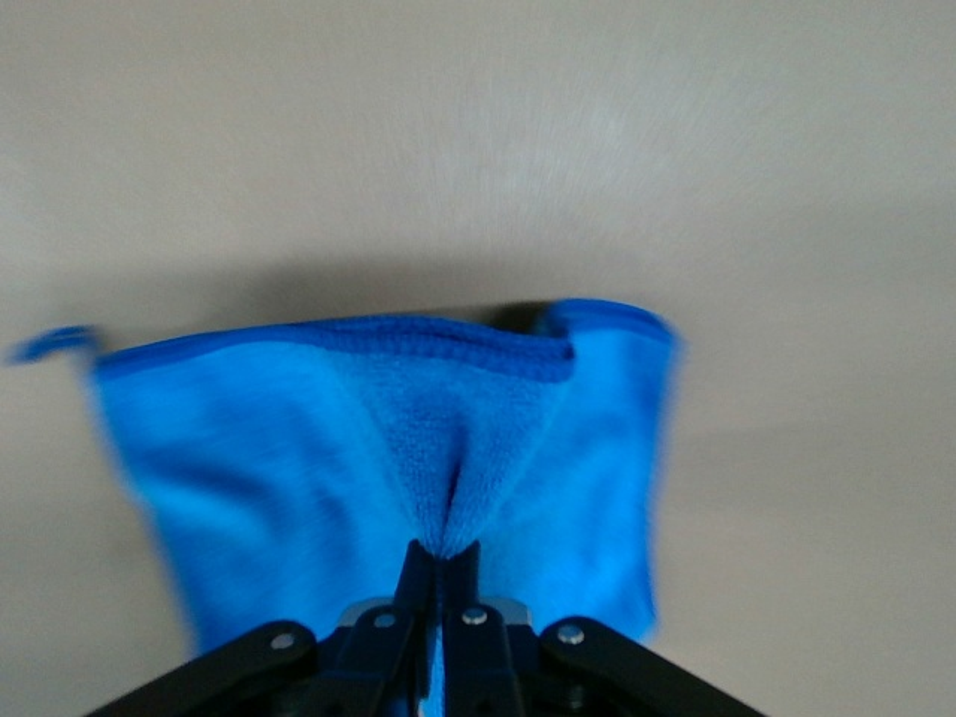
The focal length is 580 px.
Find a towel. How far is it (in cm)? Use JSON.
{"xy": [287, 454], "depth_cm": 19.1}
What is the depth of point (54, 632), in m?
0.23
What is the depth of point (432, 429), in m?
0.16
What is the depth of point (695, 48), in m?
0.19
